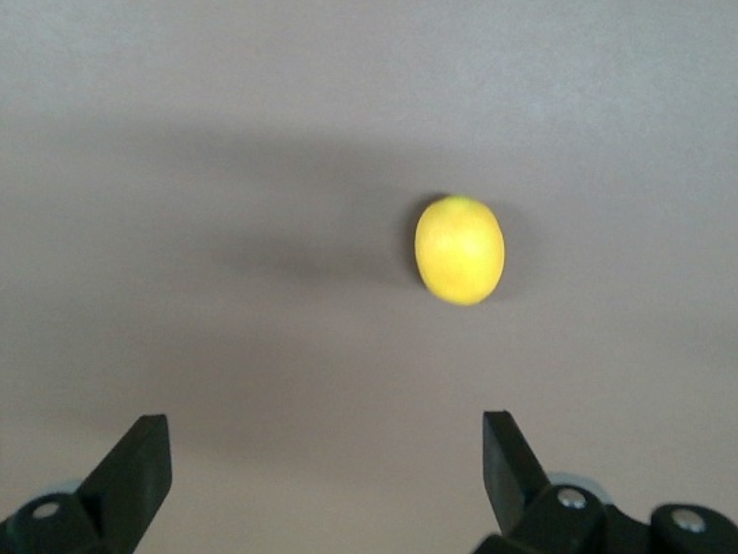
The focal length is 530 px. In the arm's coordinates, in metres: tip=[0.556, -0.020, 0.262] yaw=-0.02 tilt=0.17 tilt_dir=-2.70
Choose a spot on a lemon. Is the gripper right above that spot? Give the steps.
Lemon: pixel (460, 251)
Spot straight below the gripper: (397, 238)
Error right in the image ≈ 0.047 m
Error up in the image ≈ 0.001 m
Image right, in the arm's axes = (cos(yaw), sin(yaw)) = (cos(-0.02), sin(-0.02)) = (1.000, -0.020)
Image up, in the arm's axes = (-sin(yaw), cos(yaw)) = (0.020, 1.000)
Move = error right * image right + error up * image up = 0.047 * (1.000, -0.020) + 0.001 * (0.020, 1.000) = (0.047, 0.000) m
Goal = tip + move = (0.556, -0.020) + (0.047, 0.000) = (0.603, -0.020) m
Length of the move = sqrt(0.047^2 + 0.000^2) = 0.047 m
Lined up (within 0.02 m)? 0.047 >= 0.02, so no
